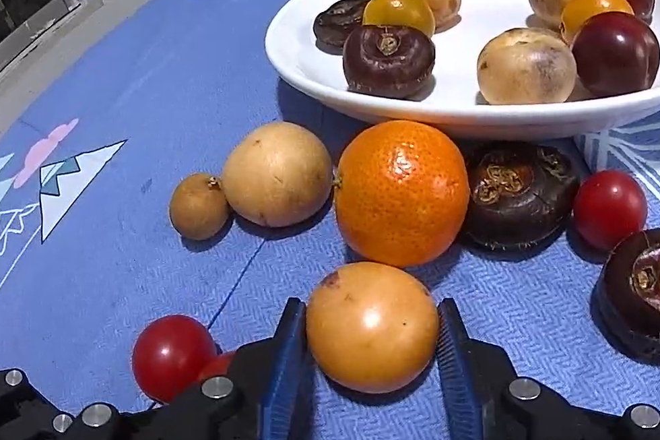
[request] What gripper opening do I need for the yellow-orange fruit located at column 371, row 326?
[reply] About 3.7 cm
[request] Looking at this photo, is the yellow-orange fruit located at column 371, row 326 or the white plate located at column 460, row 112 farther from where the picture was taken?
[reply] The white plate
